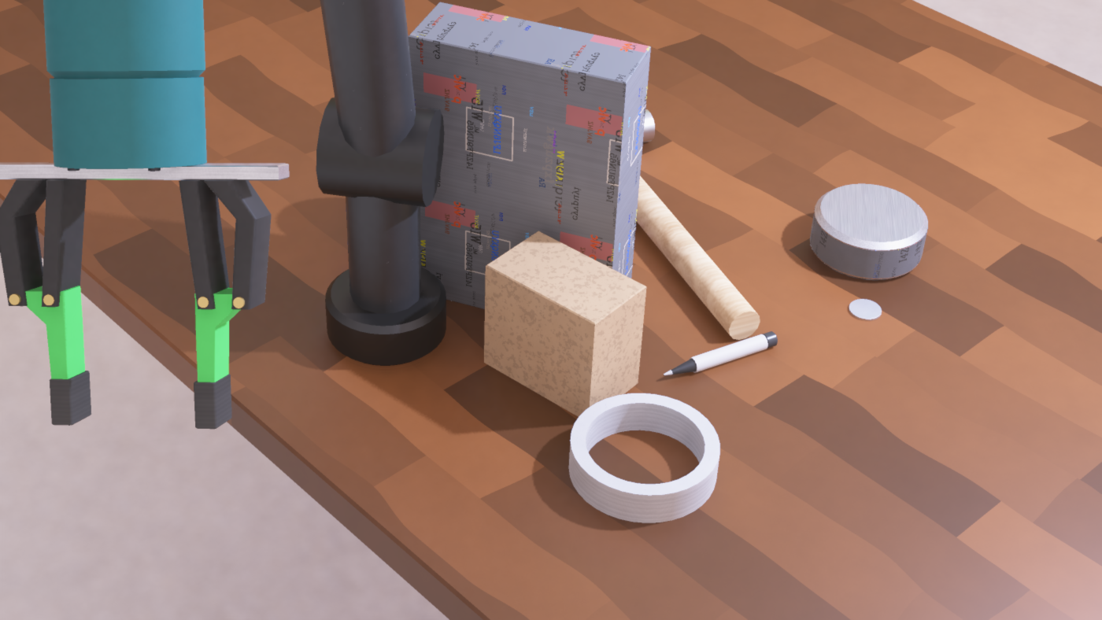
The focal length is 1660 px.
Operator: Nearer to camera: point (45, 533), or the pen at pixel (726, 353)?
(A) the pen at pixel (726, 353)
(B) point (45, 533)
Robot: A
Operator: which of point (882, 29) and the coin at pixel (865, 309) does the camera see from farther away
(A) the coin at pixel (865, 309)
(B) point (882, 29)
Robot: B
Operator: Which is the more faraway one, point (204, 455) or the can at pixel (868, 231)?
(A) point (204, 455)
(B) the can at pixel (868, 231)
Robot: A
Operator: Which one is closer to the lens, point (580, 351) or point (261, 119), in this image?
(A) point (580, 351)
(B) point (261, 119)
Robot: A
